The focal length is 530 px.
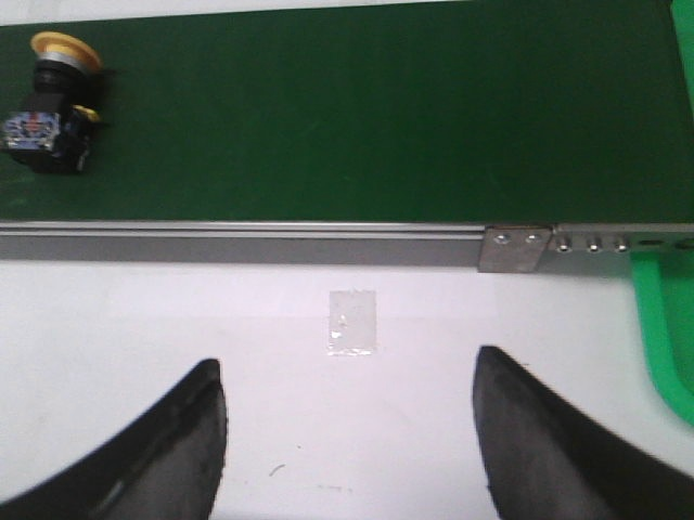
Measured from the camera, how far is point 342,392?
321 mm

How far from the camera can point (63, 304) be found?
1.200ft

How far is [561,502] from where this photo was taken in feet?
0.246

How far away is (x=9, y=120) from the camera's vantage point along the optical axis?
1.044 ft

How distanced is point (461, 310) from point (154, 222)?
189mm

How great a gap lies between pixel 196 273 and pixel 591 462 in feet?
1.051

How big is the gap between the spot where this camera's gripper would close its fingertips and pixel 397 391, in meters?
0.208

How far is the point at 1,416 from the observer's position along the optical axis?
1.130 ft

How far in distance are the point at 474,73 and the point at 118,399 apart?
0.294 m

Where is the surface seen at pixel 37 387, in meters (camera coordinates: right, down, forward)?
(-0.204, 0.090, 0.348)

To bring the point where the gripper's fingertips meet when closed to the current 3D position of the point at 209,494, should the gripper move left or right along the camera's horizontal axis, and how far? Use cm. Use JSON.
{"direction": "left", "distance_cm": 2.8}

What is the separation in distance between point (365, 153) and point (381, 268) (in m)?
0.083

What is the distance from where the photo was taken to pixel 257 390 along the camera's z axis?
328mm

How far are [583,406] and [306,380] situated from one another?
0.160m

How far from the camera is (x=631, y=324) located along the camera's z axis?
31.1 centimetres

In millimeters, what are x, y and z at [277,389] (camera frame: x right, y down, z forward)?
(-46, 86, 326)

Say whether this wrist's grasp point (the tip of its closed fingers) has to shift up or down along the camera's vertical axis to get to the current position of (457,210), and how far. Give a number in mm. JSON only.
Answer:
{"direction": "up", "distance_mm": 52}

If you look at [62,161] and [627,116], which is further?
[62,161]

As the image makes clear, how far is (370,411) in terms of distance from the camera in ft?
1.032

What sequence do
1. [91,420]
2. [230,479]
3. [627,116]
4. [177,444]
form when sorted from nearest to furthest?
[177,444], [627,116], [230,479], [91,420]

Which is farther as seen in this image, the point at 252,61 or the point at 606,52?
the point at 252,61

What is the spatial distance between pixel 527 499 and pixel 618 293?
0.864 feet

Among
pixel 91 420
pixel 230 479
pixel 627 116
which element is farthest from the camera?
pixel 91 420

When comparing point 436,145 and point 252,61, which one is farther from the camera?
point 252,61

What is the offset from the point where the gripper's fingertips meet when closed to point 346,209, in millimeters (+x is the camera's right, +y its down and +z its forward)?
(-3, -53, 170)

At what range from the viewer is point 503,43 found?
12.13 inches

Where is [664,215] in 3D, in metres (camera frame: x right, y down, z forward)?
(0.152, -0.016, 0.260)
